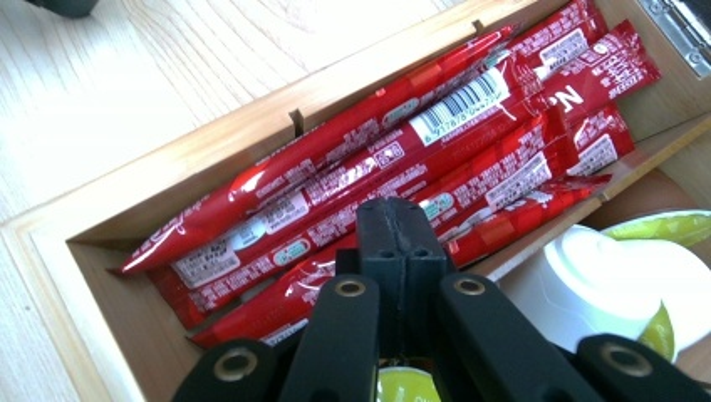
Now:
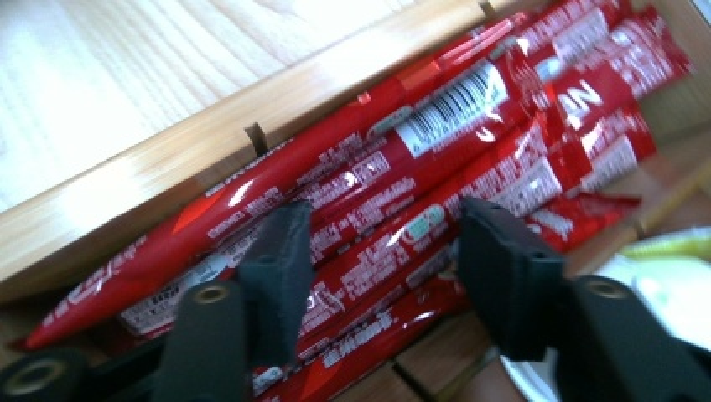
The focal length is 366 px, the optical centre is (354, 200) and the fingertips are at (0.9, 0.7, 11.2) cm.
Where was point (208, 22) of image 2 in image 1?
[250, 41]
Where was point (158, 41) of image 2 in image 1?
[209, 56]
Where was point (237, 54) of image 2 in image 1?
[272, 66]
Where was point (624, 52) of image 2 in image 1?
[604, 62]
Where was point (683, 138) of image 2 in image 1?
[656, 135]
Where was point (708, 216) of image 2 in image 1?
[679, 202]
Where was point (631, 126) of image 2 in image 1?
[611, 125]
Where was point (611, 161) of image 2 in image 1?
[594, 155]
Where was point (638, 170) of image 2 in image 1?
[617, 162]
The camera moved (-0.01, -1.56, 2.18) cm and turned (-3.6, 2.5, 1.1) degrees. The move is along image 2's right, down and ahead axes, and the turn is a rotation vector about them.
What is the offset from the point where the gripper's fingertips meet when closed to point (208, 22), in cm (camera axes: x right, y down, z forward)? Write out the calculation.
Match in image 1: (250, 41)
Lens distortion: small
Corrected for the turn = (250, 41) rotated by (3.6, -2.5, -1.1) degrees = (226, 13)
Shift in x = 226 - 208 = 18 px
Pixels from centre = 226 - 354 = -128 px
Depth = (focal length · move right - pixels from centre · move ahead) / shift = (366 · (-0.01) - (-128) · 2.18) / 18 = (-3.66 - (-279.04)) / 18 = 275.38 / 18 = 15.3 cm
Right of the camera = (x - centre x) · depth / focal length = (208 - 354) · 15.3 / 366 = -6.1 cm
Down from the camera = (y - centre y) · depth / focal length = (22 - 200) · 15.3 / 366 = -7.4 cm
From the fingertips = (right, down, depth) - fingertips = (-6.1, -7.4, 15.3) - (0.9, 0.7, 11.2) = (-7.0, -8.1, 4.1) cm
Is that point where the fingertips would close? no
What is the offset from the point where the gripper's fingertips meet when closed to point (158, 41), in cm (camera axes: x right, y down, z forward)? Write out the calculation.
Match in image 1: (209, 56)
Lens distortion: small
Corrected for the turn = (209, 56) rotated by (3.6, -2.5, -1.1) degrees = (183, 29)
Shift in x = 183 - 158 = 25 px
Pixels from centre = 183 - 354 = -171 px
Depth = (focal length · move right - pixels from centre · move ahead) / shift = (366 · (-0.01) - (-171) · 2.18) / 25 = (-3.66 - (-372.78)) / 25 = 369.12 / 25 = 14.8 cm
Right of the camera = (x - centre x) · depth / focal length = (158 - 354) · 14.8 / 366 = -7.9 cm
Down from the camera = (y - centre y) · depth / focal length = (41 - 200) · 14.8 / 366 = -6.4 cm
From the fingertips = (right, down, depth) - fingertips = (-7.9, -6.4, 14.8) - (0.9, 0.7, 11.2) = (-8.8, -7.1, 3.6) cm
Is that point where the fingertips would close? no
